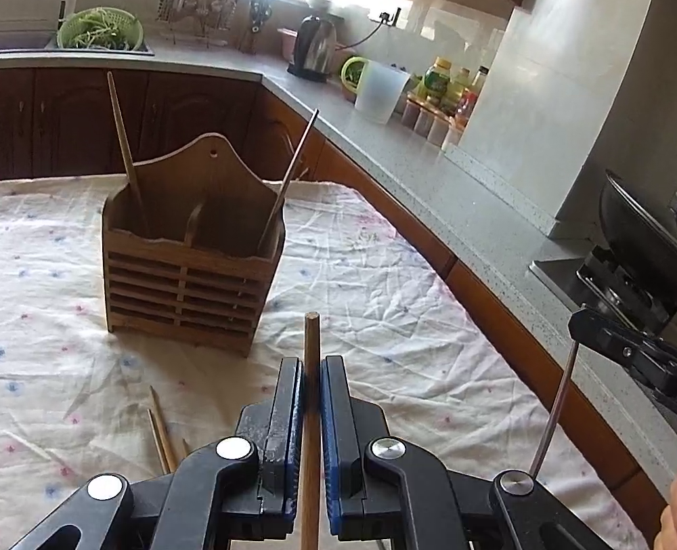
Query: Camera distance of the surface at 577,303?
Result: That's 610 mm.
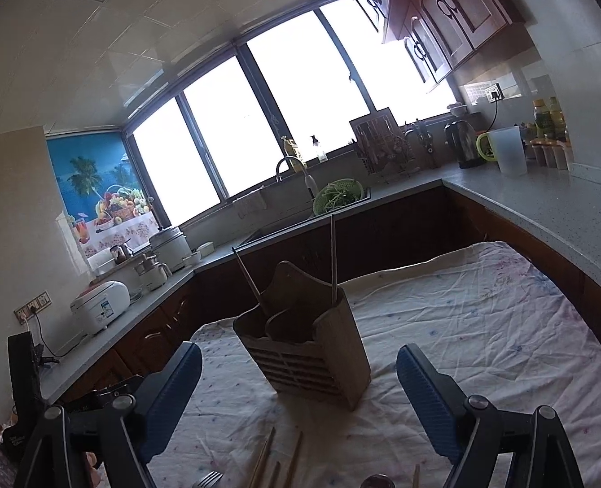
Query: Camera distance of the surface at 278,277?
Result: That's 364 mm.
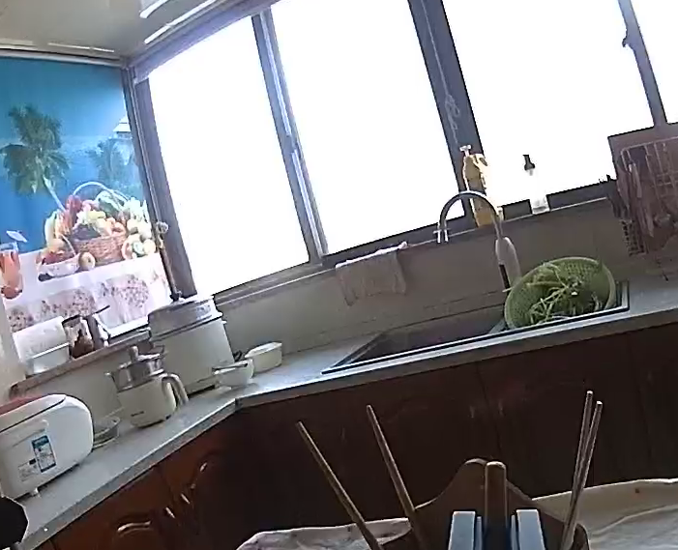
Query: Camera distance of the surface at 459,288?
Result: That's 1883 mm.
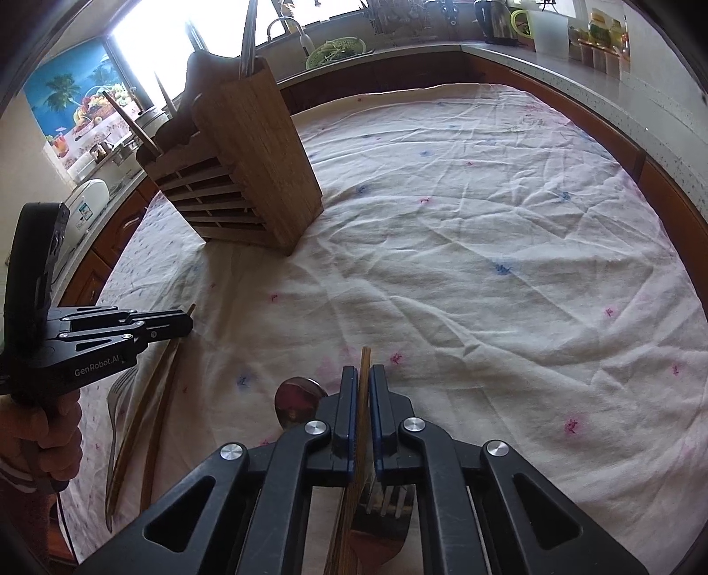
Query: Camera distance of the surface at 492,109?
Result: That's 264 mm.
